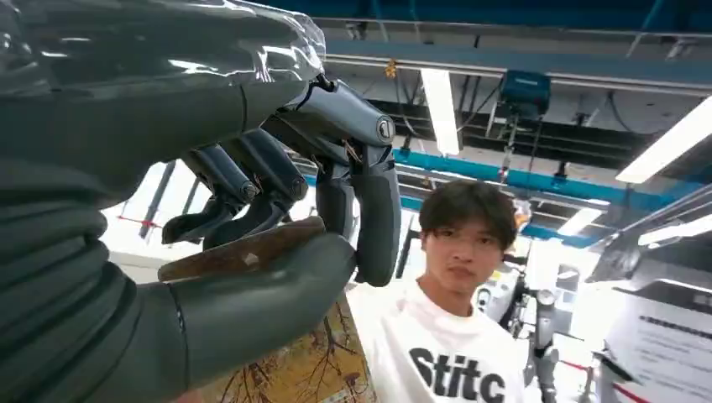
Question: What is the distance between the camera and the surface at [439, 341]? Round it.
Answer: 75 centimeters

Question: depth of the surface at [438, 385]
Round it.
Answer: 70 centimeters

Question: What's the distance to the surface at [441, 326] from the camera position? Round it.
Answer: 76 centimeters

